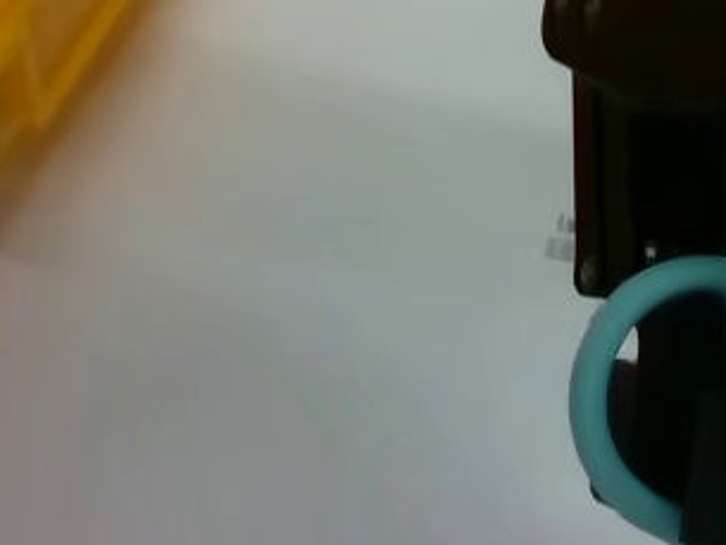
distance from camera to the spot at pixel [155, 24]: 0.38 metres
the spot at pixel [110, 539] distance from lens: 0.29 metres
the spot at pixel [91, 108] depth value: 0.36 metres
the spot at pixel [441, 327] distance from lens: 0.33 metres
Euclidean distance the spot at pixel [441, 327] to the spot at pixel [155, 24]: 0.12 metres
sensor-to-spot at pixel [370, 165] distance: 0.36 metres
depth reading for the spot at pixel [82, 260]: 0.33 metres
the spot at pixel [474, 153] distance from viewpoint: 0.36 metres
